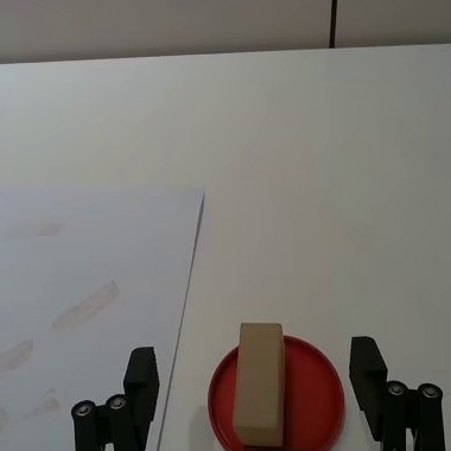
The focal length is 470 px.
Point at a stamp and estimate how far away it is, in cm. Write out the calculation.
Pixel: (261, 383)
Opposite edges: (236, 384), (284, 386)
Size in the image = sqrt((284 - 236)^2 + (386 - 384)^2) = 48 px
Real size: about 2.0 cm
Distance = focal length * real size / size in the image = 470 * 2.0 / 48 = 19.6 cm
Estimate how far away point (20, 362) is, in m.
0.257
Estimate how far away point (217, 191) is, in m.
0.324
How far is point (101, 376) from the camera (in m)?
0.248
